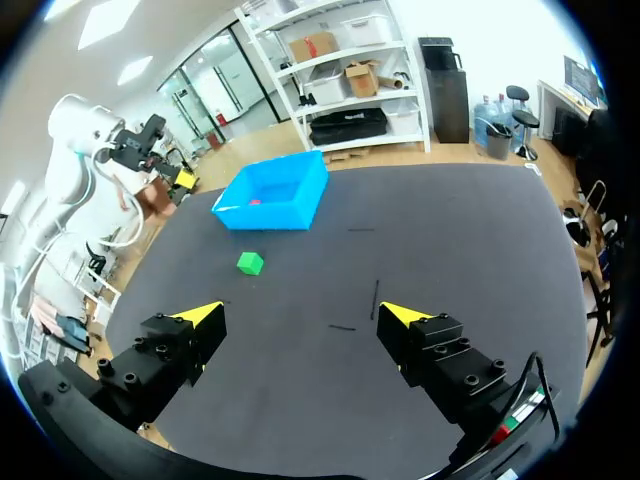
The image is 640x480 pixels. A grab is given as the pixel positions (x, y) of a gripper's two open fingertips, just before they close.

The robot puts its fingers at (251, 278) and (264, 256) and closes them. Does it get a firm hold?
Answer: Yes

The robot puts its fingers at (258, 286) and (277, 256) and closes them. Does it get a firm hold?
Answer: No

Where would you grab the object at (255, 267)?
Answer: [[240, 283], [265, 249]]

